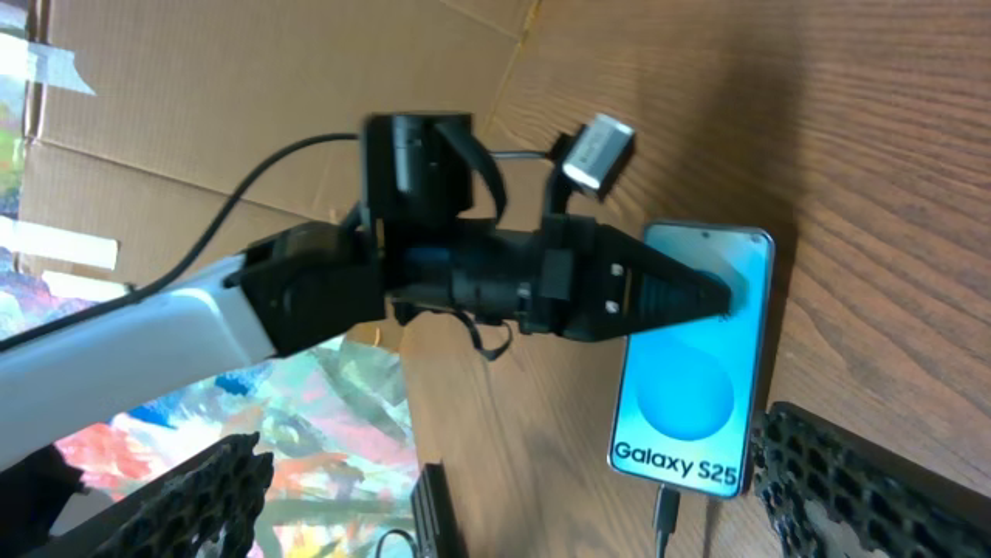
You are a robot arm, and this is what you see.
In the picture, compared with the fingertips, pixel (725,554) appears lower.
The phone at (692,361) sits 21.8 cm from the gripper's fingertips.
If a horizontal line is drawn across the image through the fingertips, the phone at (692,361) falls above it.
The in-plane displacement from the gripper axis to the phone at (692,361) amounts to 11.2 cm right and 8.9 cm down.
